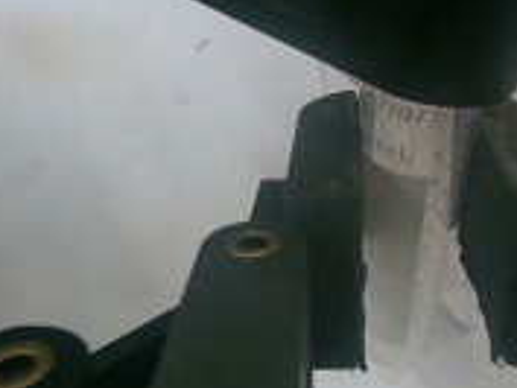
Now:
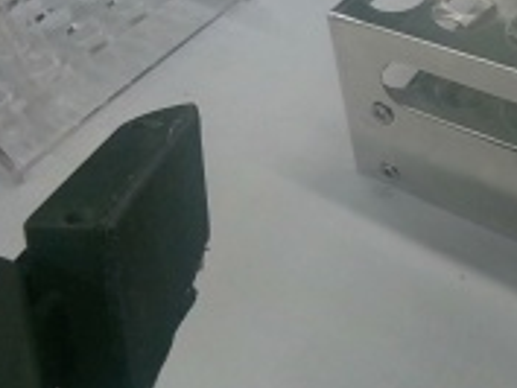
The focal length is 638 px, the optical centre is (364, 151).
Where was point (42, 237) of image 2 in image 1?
on the gripper
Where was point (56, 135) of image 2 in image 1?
out of view
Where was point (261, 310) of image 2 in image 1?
out of view
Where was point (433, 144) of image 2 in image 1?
out of view
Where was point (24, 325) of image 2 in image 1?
on the gripper
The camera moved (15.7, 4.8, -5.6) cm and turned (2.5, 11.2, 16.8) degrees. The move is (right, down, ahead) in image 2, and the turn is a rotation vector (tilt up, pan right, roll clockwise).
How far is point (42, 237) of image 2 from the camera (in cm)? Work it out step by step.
In image 1: it moves with the camera, so can't triangulate
Estimated depth ~ 6.9 cm
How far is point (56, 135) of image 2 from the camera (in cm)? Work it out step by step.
In image 1: out of view, so can't triangulate
Estimated depth ~ 27.6 cm
